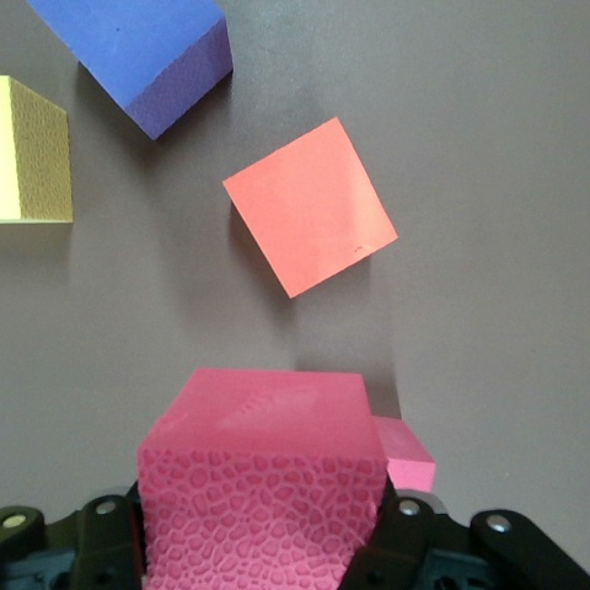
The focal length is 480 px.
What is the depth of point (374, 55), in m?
0.27
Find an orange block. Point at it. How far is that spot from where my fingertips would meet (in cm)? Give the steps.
Where the fingertips would meet: pixel (270, 480), depth ≈ 16.4 cm
Orange block: pixel (309, 203), depth ≈ 21.7 cm
Forward = object depth − fingertip depth = 21.7 − 16.4 = 5.3 cm
Right of the fingertips ≈ 1.4 cm
Down from the fingertips ≈ -10.6 cm
Total distance = √(forward² + right² + down²) = √(5.3² + 1.4² + (-10.6)²) = 11.9 cm
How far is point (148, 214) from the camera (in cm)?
27.1
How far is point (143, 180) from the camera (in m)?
0.27
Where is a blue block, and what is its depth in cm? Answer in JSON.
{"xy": [157, 54], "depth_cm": 20.5}
